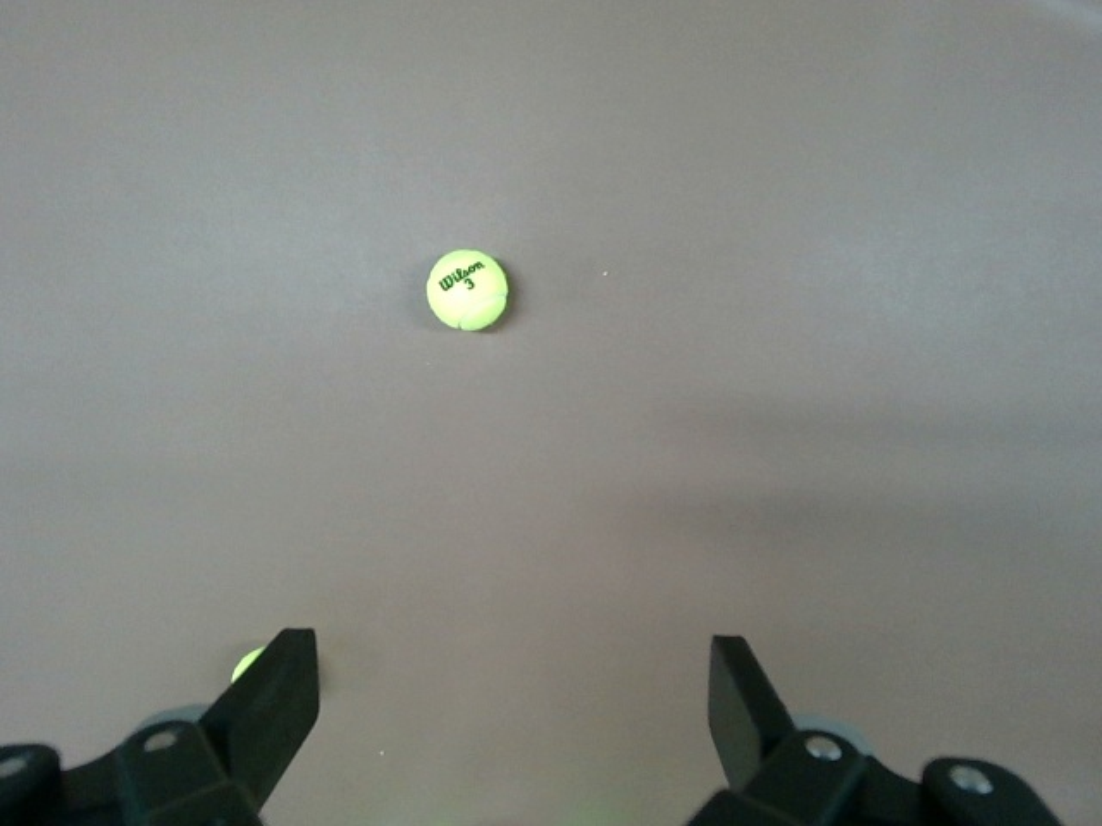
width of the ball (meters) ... 0.069
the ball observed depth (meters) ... 0.546
